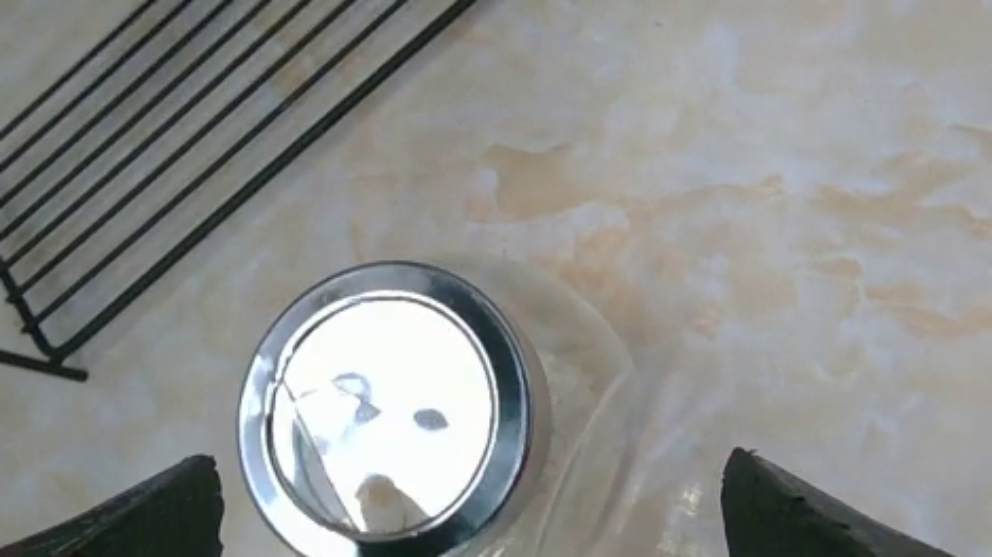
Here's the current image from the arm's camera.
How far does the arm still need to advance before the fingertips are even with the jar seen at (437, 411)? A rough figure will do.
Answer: Around 1 in to go.
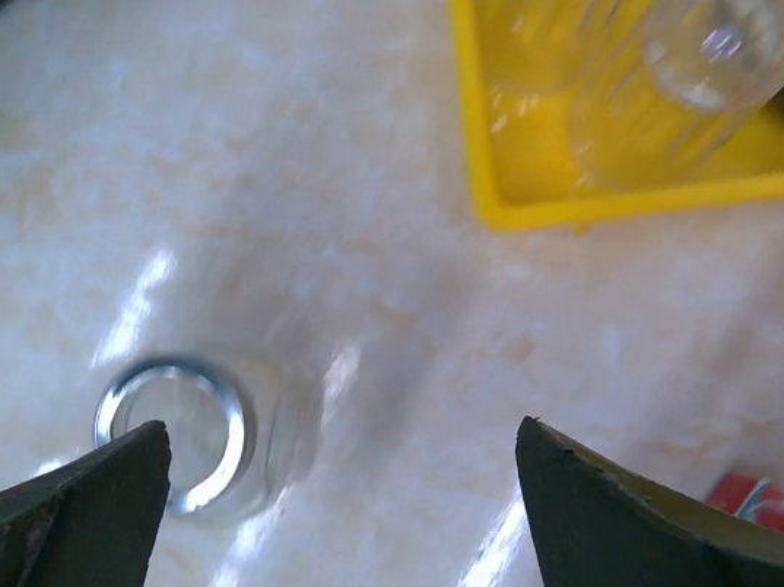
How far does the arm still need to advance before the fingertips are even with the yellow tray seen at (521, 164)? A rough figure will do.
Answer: Around 9 in to go.
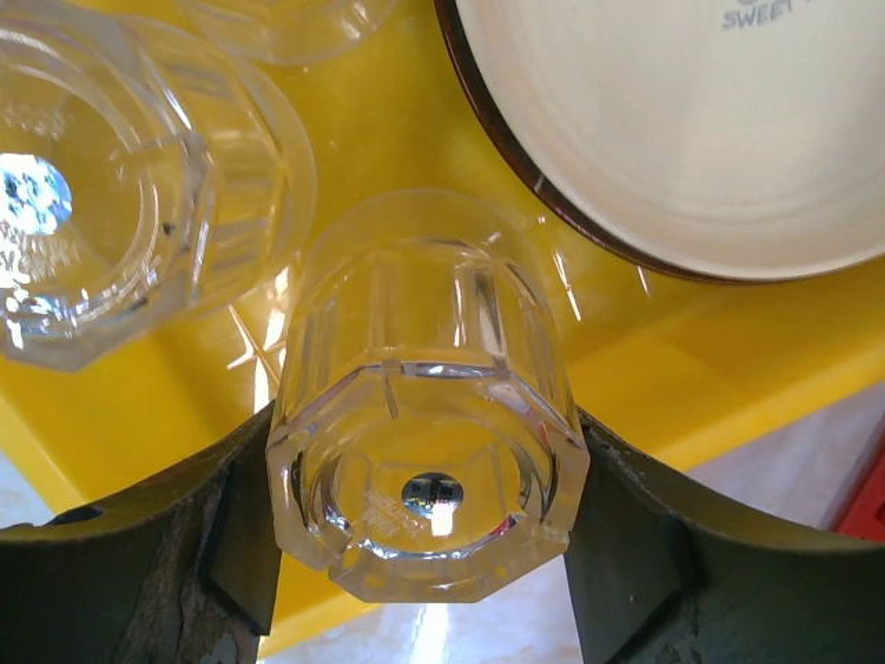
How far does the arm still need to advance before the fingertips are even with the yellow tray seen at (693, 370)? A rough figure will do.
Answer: Around 1 in to go.
